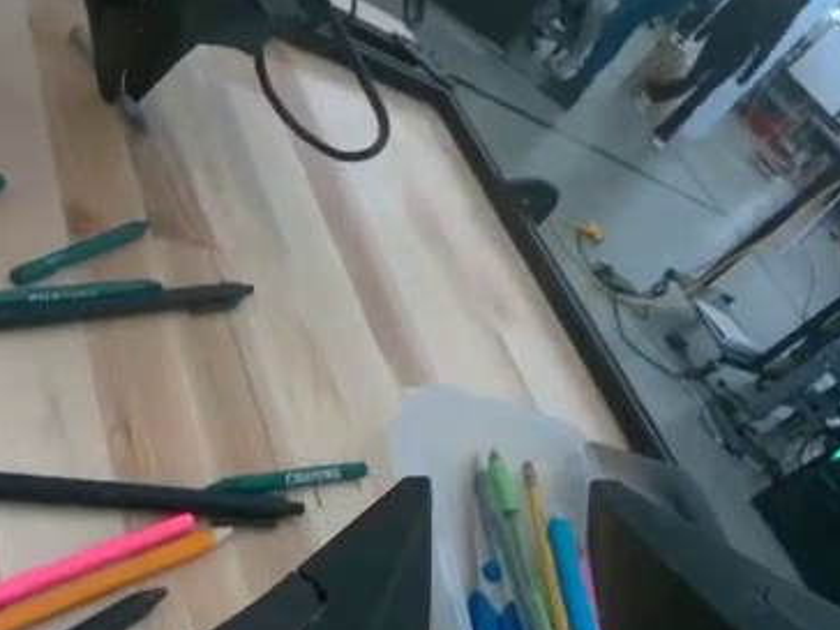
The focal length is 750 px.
### What two moves in the plane normal to the approach direction would put the TCP in line with the black pen at (x=220, y=508)?
left by 0.101 m, down by 0.102 m

### Sideways and up-down adjustment to point the claw at the blue pen at (x=559, y=531)?
right by 0.055 m, down by 0.169 m

### If the hand keeps moving straight where it points, how far until the fingertips are level with the blue pen at (x=559, y=531)?
0.263 m

